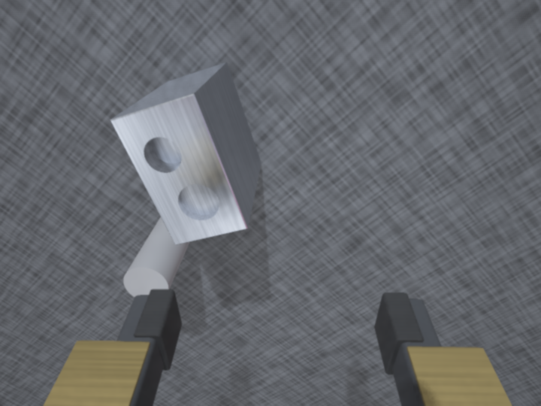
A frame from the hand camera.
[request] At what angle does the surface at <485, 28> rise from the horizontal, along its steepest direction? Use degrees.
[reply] ~0 degrees
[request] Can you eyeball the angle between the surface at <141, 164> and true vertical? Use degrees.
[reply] ~90 degrees
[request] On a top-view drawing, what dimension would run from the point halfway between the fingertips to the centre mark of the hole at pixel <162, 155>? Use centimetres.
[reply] ~6 cm
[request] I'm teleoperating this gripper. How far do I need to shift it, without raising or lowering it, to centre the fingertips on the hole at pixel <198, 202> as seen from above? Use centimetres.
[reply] ~4 cm
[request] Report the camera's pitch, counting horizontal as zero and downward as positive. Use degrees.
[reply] ~60 degrees
